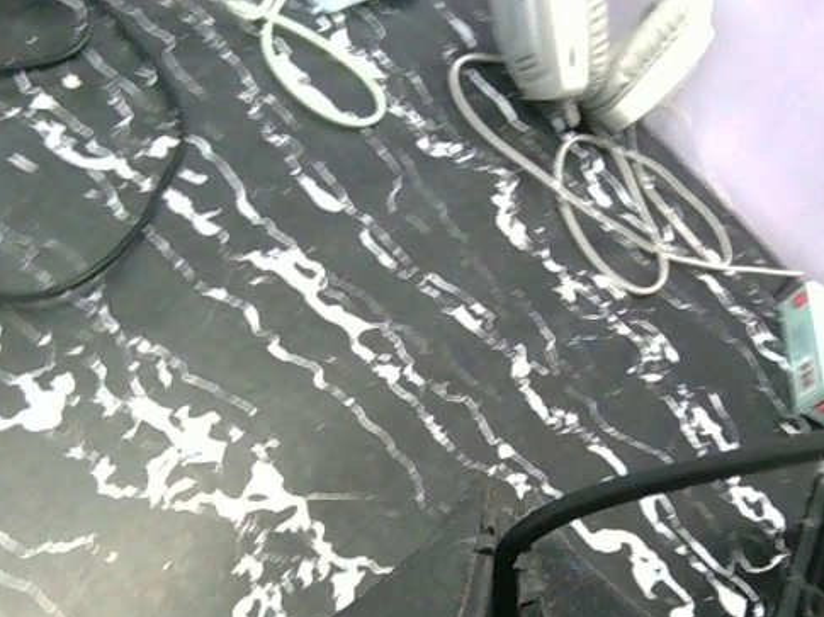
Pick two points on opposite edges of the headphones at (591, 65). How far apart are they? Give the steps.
Physical span: about 13.9 cm
Endpoints: (505, 65), (695, 65)
Apparent span = 695 - 505 = 190 px
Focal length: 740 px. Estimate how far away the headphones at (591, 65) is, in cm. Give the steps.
Distance = focal length * physical span / apparent span = 740 * 13.9 / 190 = 54.1 cm
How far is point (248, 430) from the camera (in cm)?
30.3
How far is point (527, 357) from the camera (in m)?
0.413
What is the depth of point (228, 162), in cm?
36.7
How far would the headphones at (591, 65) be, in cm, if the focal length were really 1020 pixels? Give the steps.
Distance = focal length * physical span / apparent span = 1020 * 13.9 / 190 = 74.6 cm
